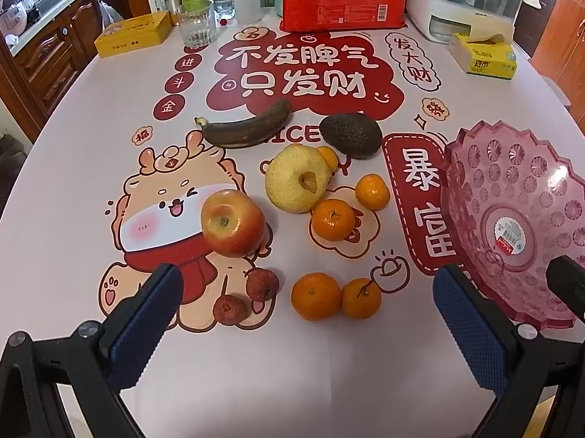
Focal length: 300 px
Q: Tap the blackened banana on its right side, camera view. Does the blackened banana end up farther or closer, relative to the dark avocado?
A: farther
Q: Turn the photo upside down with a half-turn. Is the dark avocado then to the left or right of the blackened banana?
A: left
